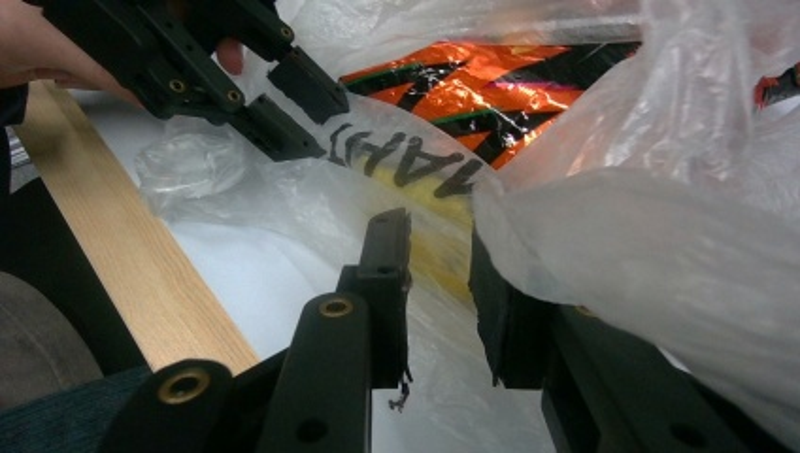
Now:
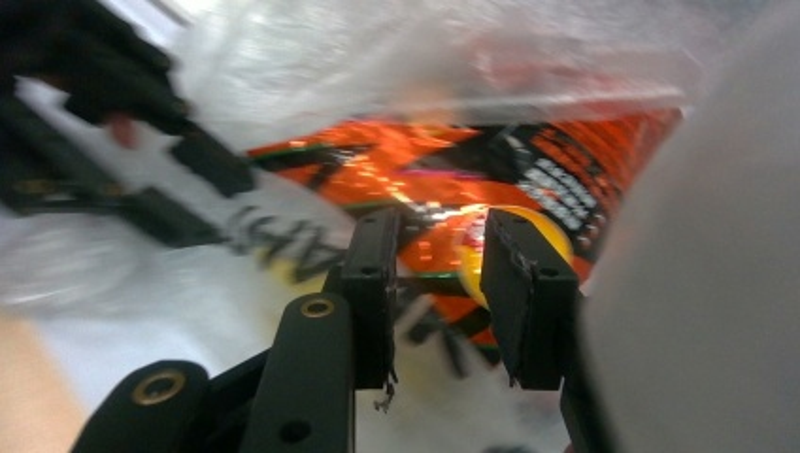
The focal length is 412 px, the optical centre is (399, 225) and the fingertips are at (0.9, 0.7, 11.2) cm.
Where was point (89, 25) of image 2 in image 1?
out of view
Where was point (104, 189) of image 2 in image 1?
[230, 95]
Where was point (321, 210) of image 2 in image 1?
[414, 124]
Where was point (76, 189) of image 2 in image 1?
[205, 94]
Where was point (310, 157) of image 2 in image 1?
[400, 78]
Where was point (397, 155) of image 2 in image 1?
[486, 72]
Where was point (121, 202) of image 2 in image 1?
[240, 110]
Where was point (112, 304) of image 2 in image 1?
[225, 211]
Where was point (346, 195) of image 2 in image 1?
[436, 111]
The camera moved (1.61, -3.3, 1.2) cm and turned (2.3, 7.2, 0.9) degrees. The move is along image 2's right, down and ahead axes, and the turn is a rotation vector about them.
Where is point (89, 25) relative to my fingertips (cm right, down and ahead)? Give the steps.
In image 1: out of view, so can't triangulate
Depth ≈ 16.5 cm
Right of the camera ≈ -12.6 cm
Down from the camera ≈ -8.1 cm
Offset = (right, down, depth) − fingertips = (-12.6, -8.1, 16.5) − (0.9, 0.7, 11.2) = (-13.5, -8.8, 5.3) cm
Between the fingers? no
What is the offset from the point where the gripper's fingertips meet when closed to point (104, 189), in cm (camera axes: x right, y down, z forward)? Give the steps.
In image 1: (230, 95)
Lens distortion: small
Corrected for the turn = (230, 95) rotated by (-2.3, -7.2, -0.9) degrees = (166, 109)
Parallax in y = 109 − 189 = -80 px
Pixels from centre = 109 − 225 = -116 px
Depth = (focal length × move down − pixels from centre × move ahead) / parallax = (412 × (-3.3) − (-116) × 1.2) / (-80) = (-1359.6 − (-139.2)) / (-80) = -1220.4 / (-80) = 15.3 cm
Right of the camera = (x − centre x) × depth / focal length = (104 − 399) × 15.3 / 412 = -11.0 cm
Down from the camera = (y − centre y) × depth / focal length = (189 − 225) × 15.3 / 412 = -1.3 cm
Offset = (right, down, depth) − fingertips = (-11.0, -1.3, 15.3) − (0.9, 0.7, 11.2) = (-11.9, -2.0, 4.1) cm
Between the fingers? no
